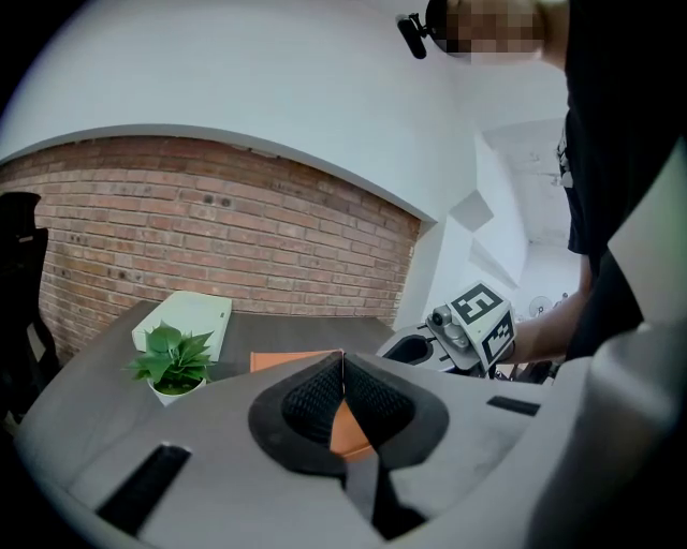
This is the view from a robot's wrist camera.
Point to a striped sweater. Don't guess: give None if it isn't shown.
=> None
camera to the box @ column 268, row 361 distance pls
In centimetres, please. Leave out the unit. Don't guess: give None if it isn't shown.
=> 33.2
